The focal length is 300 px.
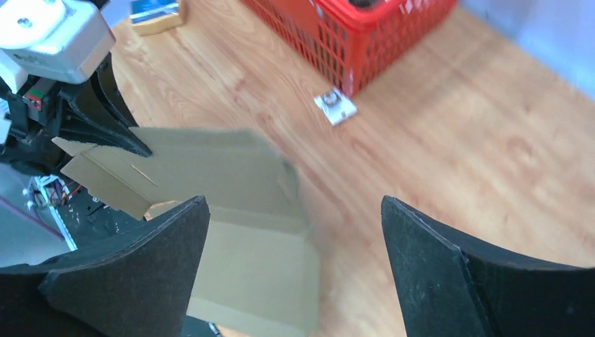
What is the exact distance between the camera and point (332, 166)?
0.511 meters

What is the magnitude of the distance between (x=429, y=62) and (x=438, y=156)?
18.1 cm

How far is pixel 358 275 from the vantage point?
0.457 metres

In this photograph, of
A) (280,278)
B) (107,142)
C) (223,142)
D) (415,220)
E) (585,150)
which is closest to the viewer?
(415,220)

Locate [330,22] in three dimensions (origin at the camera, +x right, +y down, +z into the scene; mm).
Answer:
(45, -179, 373)

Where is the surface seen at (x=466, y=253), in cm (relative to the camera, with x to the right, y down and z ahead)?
(4.4, 2.2, 7.6)

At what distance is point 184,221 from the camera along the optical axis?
11.5 centimetres

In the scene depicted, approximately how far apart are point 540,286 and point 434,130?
507 mm

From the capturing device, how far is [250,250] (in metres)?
0.435

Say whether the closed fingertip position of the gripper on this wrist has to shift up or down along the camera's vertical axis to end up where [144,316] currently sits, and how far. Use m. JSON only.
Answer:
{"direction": "down", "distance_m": 0.025}

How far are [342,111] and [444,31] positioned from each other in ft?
0.851

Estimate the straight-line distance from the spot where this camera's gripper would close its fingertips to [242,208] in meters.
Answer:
0.236

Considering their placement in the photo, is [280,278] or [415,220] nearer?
[415,220]

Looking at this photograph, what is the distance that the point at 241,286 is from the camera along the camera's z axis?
1.437 ft

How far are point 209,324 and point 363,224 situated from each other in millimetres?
284

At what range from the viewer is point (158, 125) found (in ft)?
1.873

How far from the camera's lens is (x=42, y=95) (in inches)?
7.60

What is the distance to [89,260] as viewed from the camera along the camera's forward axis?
71mm

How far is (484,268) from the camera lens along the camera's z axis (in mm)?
65

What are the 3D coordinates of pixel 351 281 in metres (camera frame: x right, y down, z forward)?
(0.087, 0.173, 0.456)

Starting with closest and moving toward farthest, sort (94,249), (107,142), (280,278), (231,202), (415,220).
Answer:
(94,249) → (415,220) → (107,142) → (231,202) → (280,278)

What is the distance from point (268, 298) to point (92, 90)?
1.122 feet

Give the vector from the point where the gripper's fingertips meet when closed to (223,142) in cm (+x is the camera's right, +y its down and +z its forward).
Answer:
(-5.3, -3.8, 10.3)

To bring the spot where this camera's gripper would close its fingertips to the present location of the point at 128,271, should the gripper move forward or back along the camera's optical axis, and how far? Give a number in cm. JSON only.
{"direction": "back", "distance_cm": 7.2}

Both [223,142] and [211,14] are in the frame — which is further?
[211,14]

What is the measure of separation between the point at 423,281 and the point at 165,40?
688 millimetres

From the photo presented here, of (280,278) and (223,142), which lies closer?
(223,142)
